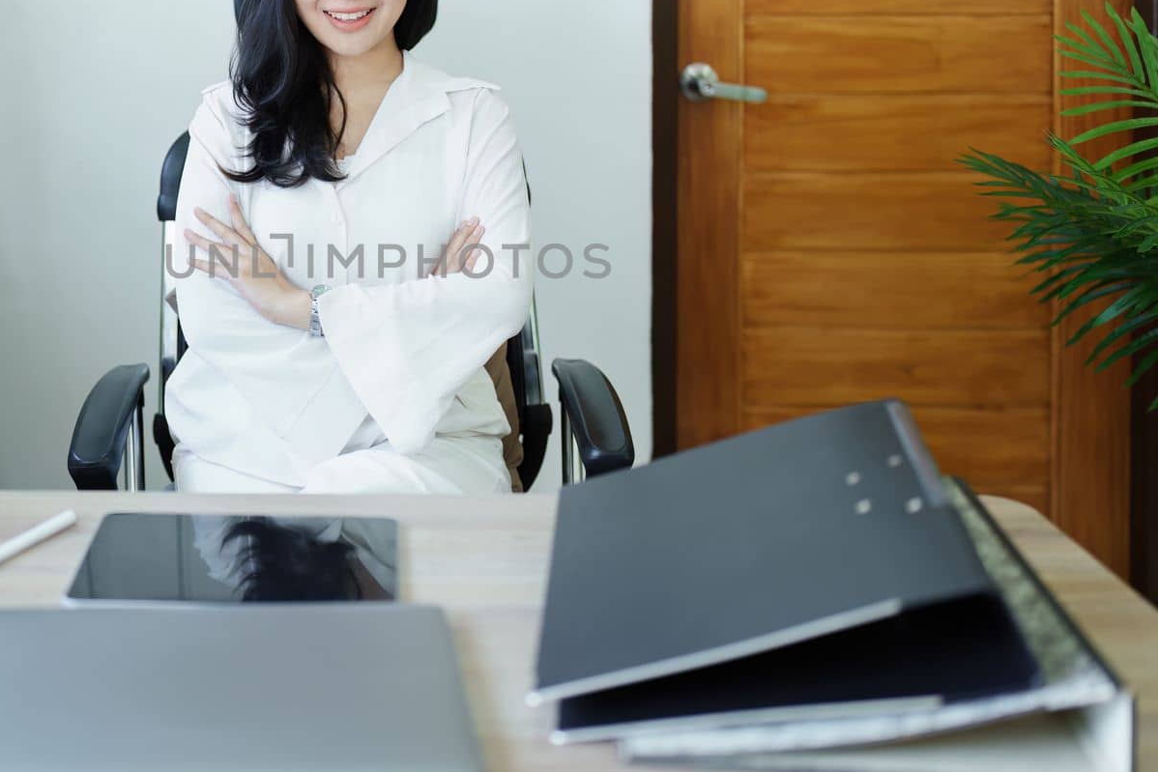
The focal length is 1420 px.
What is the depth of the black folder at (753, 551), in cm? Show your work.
Edges: (532, 691), (1025, 640)
Actual size ≈ 26.2 cm
Size in pixels = sqrt((1025 - 532)^2 + (691 - 640)^2) = 496 px
Distance from the camera = focal length * actual size / size in pixels = 1420 * 26.2 / 496 = 75.0 cm
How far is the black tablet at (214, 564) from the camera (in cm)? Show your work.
Edges: (83, 555), (400, 562)
Actual size ≈ 22.4 cm
Size in pixels = sqrt((400 - 83)^2 + (562 - 555)^2) = 317 px
Distance from the camera = focal length * actual size / size in pixels = 1420 * 22.4 / 317 = 100.3 cm
